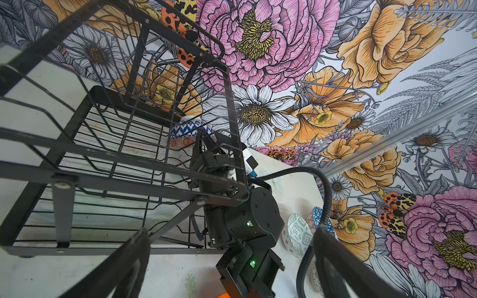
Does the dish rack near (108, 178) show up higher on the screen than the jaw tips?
yes
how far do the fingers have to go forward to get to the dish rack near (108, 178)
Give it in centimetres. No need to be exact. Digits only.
3
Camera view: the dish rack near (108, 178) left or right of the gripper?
left
